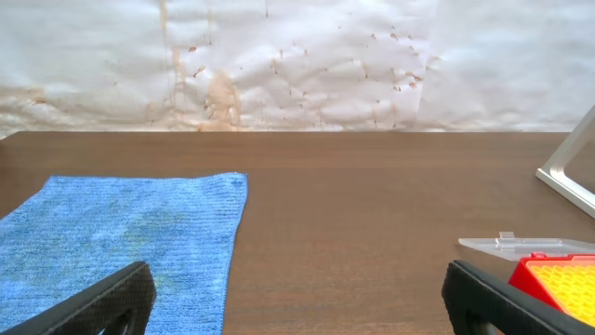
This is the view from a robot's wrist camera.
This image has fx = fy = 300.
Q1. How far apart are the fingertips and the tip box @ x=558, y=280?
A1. My estimate: 25.4 centimetres.

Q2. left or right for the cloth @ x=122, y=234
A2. The cloth @ x=122, y=234? left.

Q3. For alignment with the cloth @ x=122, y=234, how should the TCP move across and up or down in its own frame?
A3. Go 21.0 centimetres left and 15.0 centimetres down.

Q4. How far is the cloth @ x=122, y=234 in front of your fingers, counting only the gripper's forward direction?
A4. 19.5 centimetres in the pointing direction.

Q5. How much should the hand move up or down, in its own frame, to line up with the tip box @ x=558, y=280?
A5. Shift 10.7 centimetres down.

